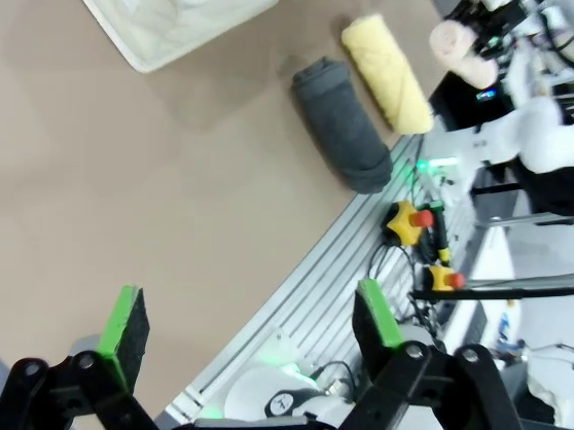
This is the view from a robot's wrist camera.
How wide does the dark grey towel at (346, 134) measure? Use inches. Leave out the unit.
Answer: 3.1
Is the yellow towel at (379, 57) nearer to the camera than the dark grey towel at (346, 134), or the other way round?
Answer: dark grey towel
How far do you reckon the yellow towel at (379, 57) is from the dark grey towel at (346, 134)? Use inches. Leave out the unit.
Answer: 7.4
